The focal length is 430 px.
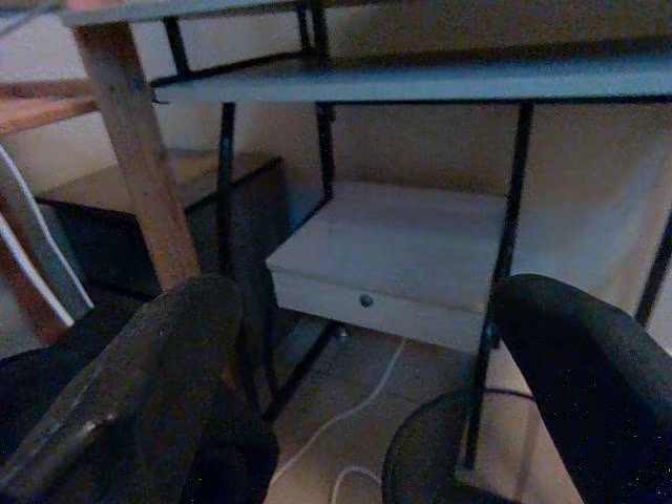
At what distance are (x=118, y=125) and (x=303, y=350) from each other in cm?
62.6

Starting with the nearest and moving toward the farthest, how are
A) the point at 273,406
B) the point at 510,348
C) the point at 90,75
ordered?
1. the point at 510,348
2. the point at 90,75
3. the point at 273,406

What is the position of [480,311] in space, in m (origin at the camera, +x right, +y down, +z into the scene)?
(0.176, 0.072, 0.530)

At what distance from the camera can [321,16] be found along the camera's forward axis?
669 millimetres

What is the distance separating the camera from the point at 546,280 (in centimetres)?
8.8

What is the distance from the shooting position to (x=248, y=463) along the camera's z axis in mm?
220

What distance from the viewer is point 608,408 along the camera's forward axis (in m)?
0.064

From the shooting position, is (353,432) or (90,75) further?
(353,432)

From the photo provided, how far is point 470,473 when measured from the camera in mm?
643

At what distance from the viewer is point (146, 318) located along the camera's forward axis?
0.071 metres

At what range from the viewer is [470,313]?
21.06 inches

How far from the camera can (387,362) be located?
2.974ft

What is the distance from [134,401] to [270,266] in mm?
590

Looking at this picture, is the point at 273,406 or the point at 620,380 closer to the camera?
the point at 620,380

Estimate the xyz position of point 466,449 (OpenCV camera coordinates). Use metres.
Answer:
(0.187, 0.290, 0.623)

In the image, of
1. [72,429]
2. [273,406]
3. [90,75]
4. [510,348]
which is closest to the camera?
[72,429]

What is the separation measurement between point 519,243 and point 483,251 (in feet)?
0.610

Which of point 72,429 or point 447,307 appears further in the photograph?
point 447,307

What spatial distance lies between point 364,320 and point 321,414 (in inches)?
12.27

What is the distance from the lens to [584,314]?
0.072m

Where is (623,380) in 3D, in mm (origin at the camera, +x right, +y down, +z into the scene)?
(41, 18, 61)

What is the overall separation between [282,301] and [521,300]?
59.5 cm

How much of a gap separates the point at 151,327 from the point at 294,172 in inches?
33.37
